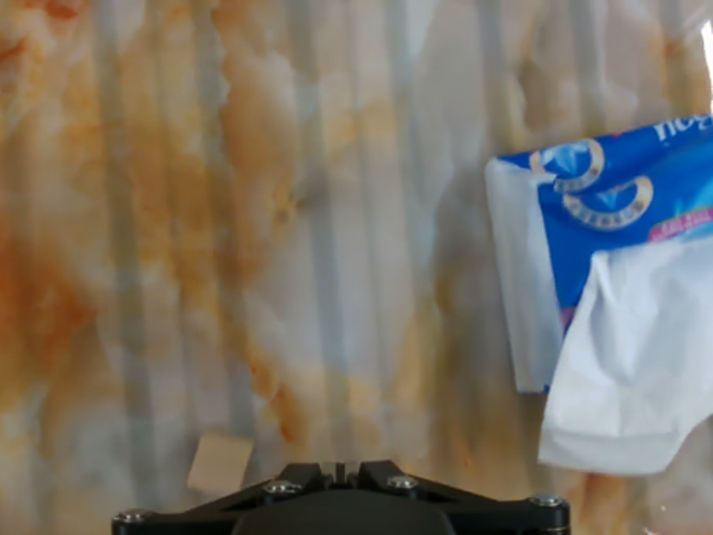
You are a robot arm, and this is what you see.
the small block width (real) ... 0.020m
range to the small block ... 0.270m
